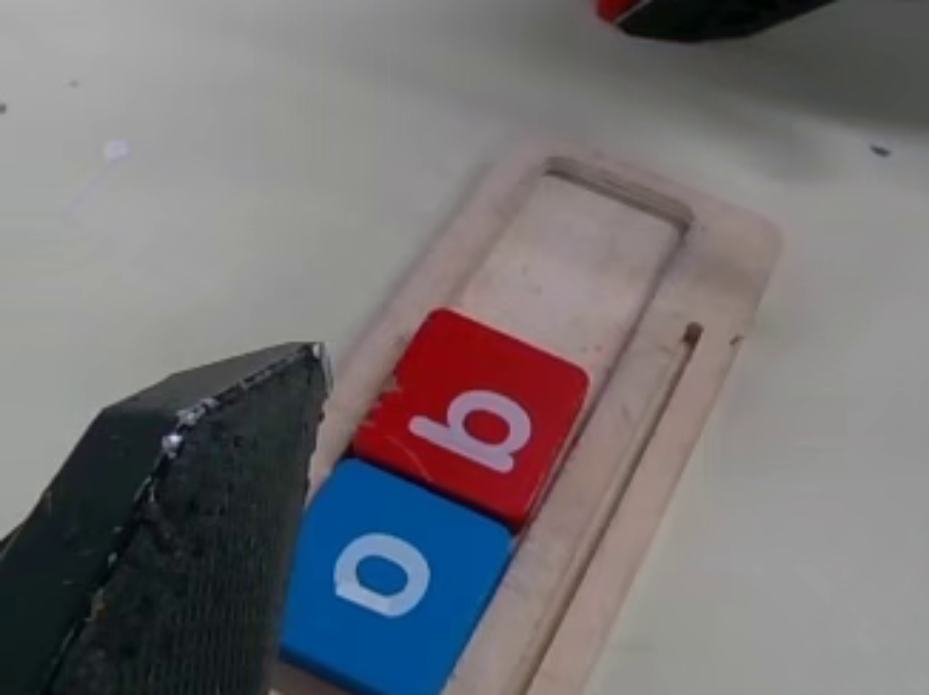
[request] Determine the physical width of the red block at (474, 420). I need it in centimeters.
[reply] 3.1 cm.
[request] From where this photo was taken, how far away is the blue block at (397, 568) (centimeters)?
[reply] 17.1 cm.
